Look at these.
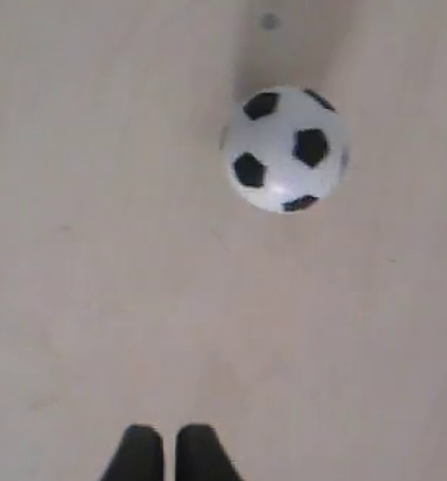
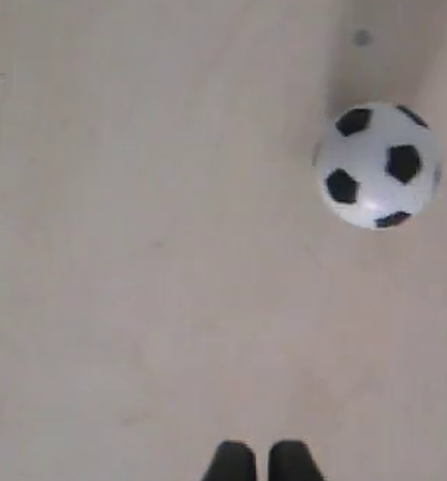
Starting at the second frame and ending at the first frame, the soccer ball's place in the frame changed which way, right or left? left
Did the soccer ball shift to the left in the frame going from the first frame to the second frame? no
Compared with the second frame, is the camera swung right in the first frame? yes
